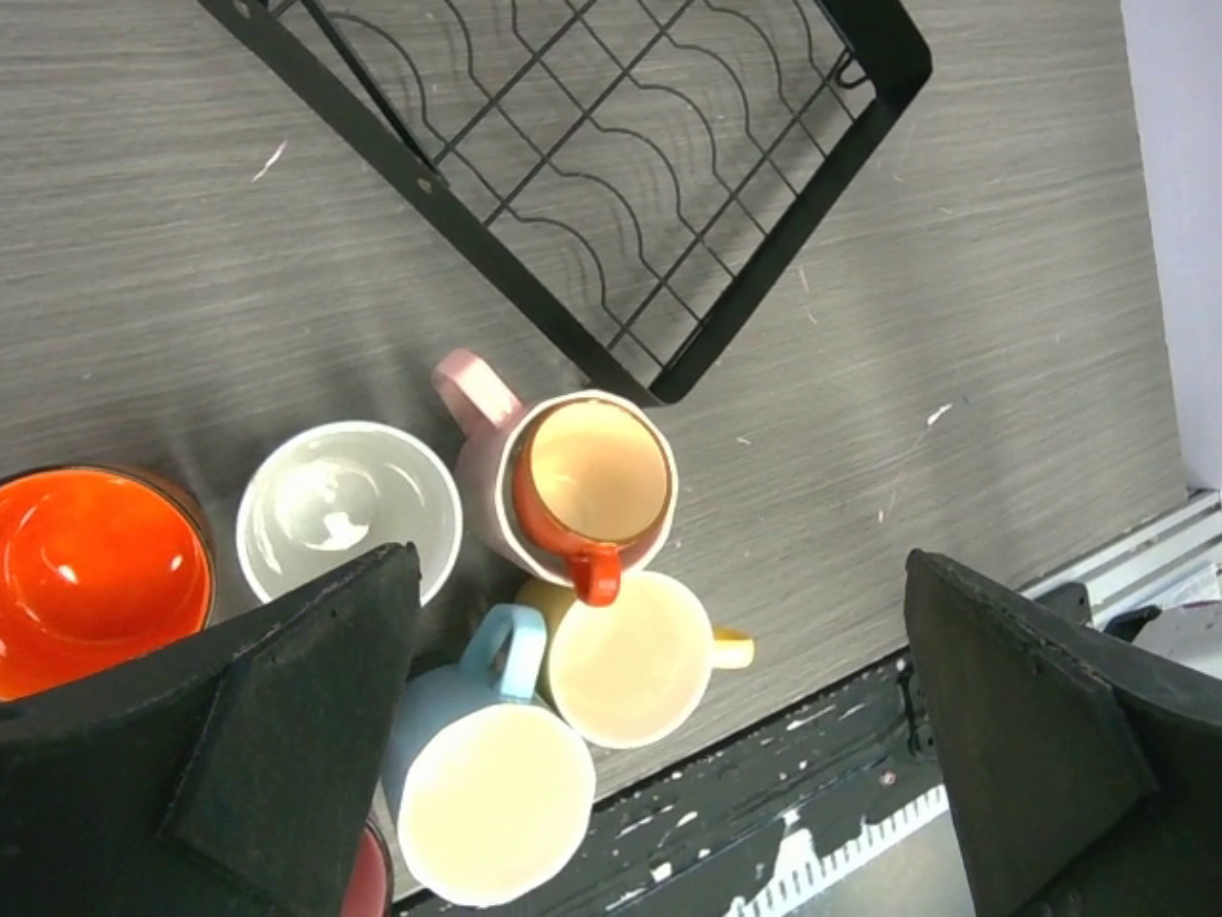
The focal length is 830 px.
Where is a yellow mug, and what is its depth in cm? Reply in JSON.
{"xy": [636, 650], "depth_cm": 37.8}
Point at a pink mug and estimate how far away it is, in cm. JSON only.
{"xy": [497, 421], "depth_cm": 34.3}
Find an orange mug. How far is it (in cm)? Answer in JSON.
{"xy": [69, 558], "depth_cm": 34.3}
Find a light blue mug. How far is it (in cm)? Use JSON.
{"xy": [485, 765], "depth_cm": 33.5}
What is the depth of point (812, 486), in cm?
54.5
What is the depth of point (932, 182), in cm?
58.6
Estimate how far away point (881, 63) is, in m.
0.510
